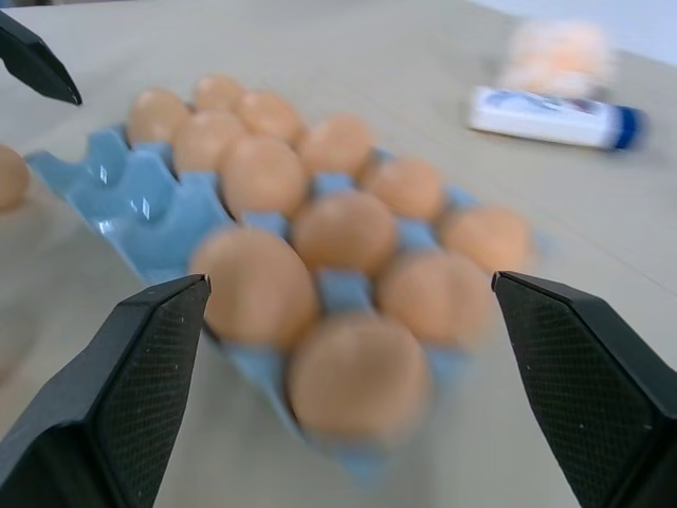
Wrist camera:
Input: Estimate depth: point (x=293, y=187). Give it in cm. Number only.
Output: 21.5
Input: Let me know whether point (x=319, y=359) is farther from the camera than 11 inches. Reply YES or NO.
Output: NO
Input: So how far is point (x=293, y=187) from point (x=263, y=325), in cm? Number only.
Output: 9.1
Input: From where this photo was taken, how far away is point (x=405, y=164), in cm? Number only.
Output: 23.5
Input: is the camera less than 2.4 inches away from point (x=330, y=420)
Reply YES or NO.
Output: NO
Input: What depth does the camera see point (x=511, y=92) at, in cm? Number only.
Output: 34.8
